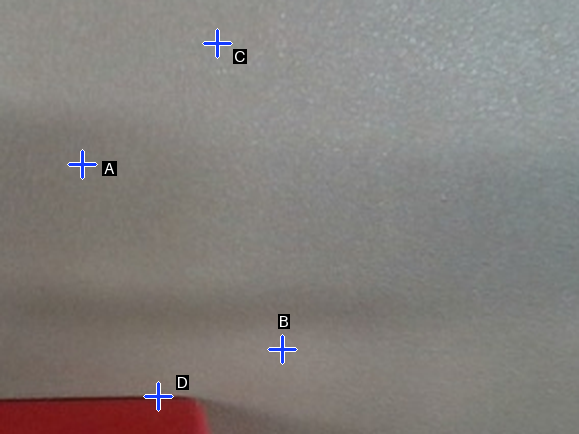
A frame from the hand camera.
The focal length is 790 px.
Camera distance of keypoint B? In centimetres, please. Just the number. 15.7
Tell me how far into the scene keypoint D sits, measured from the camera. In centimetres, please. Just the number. 15.3
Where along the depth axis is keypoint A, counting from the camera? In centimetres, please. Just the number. 14.5
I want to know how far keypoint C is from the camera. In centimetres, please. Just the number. 14.8
